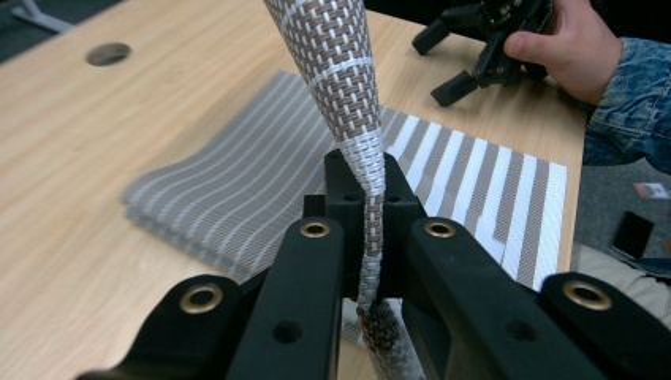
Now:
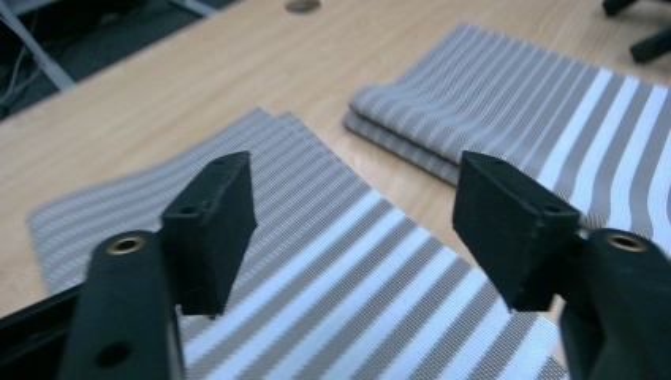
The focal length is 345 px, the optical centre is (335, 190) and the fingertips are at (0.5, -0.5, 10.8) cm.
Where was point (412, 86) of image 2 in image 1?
[211, 161]
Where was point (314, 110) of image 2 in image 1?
[99, 199]
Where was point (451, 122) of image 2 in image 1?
[236, 213]
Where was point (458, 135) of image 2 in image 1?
[235, 233]
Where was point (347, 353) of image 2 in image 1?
out of view
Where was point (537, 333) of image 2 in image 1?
out of view
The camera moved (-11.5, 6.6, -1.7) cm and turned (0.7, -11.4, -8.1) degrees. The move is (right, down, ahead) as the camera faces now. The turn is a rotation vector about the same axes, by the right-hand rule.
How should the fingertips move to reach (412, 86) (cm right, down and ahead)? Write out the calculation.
Match in image 1: (211, 161)
Lens distortion: small
Without the rotation = (211, 161) rotated by (-0.7, 11.4, 8.1) degrees = (289, 155)
Parallax in x = 289 - 412 = -123 px
Pixels from centre = 289 - 335 = -46 px
Depth = (focal length · move right - pixels from centre · move ahead) / parallax = (345 · (-11.5) - (-46) · (-1.7)) / (-123) = (-3967.5 - 78.2) / (-123) = -4045.7 / (-123) = 32.9 cm
Right of the camera = (x - centre x) · depth / focal length = (412 - 335) · 32.9 / 345 = 7.3 cm
Down from the camera = (y - centre y) · depth / focal length = (86 - 190) · 32.9 / 345 = -9.9 cm
From the fingertips = (right, down, depth) - fingertips = (7.3, -9.9, 32.9) - (0.5, -0.5, 10.8) = (6.8, -9.4, 22.1) cm
Between the fingers? no
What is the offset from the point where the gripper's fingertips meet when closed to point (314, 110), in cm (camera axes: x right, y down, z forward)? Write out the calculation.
Match in image 1: (99, 199)
Lens distortion: small
Without the rotation = (99, 199) rotated by (-0.7, 11.4, 8.1) degrees = (189, 177)
Parallax in x = 189 - 314 = -125 px
Pixels from centre = 189 - 335 = -146 px
Depth = (focal length · move right - pixels from centre · move ahead) / parallax = (345 · (-11.5) - (-146) · (-1.7)) / (-125) = (-3967.5 - 248.2) / (-125) = -4215.7 / (-125) = 33.7 cm
Right of the camera = (x - centre x) · depth / focal length = (314 - 335) · 33.7 / 345 = -2.1 cm
Down from the camera = (y - centre y) · depth / focal length = (110 - 190) · 33.7 / 345 = -7.8 cm
From the fingertips = (right, down, depth) - fingertips = (-2.1, -7.8, 33.7) - (0.5, -0.5, 10.8) = (-2.6, -7.3, 22.9) cm
Between the fingers? no
